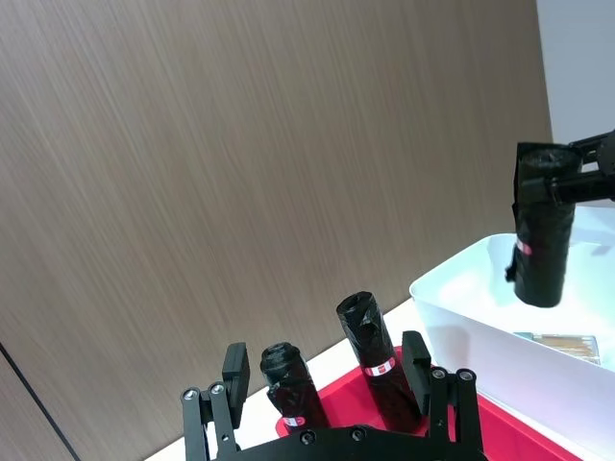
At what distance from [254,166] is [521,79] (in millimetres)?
581

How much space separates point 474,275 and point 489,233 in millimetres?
253

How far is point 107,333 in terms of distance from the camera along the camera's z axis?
0.476 m

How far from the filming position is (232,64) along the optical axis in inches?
19.89

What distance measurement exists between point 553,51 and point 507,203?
0.310 metres

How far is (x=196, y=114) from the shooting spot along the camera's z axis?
49.4cm

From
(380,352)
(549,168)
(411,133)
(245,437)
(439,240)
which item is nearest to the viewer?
(549,168)

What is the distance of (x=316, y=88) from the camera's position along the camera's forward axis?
0.562 metres

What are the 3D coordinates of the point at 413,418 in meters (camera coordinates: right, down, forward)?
(0.113, 0.209, 0.408)

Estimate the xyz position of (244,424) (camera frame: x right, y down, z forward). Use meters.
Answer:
(-0.090, 0.275, 0.520)

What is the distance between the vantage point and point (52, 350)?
1.482ft

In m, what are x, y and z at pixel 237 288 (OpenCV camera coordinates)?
(-0.103, 0.090, 0.546)

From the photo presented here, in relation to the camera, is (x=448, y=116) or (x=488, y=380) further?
(x=448, y=116)

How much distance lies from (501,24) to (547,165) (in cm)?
54.4

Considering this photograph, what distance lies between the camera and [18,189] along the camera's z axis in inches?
16.58

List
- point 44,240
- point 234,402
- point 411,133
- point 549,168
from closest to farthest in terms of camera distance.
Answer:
point 234,402 < point 549,168 < point 44,240 < point 411,133

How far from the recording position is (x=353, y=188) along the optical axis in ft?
2.003

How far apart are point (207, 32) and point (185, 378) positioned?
46.9cm

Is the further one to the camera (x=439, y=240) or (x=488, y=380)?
(x=439, y=240)

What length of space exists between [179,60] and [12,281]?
32.9cm

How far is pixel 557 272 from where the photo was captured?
13.42 inches

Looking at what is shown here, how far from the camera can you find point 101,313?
1.546ft

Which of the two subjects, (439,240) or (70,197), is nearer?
(70,197)
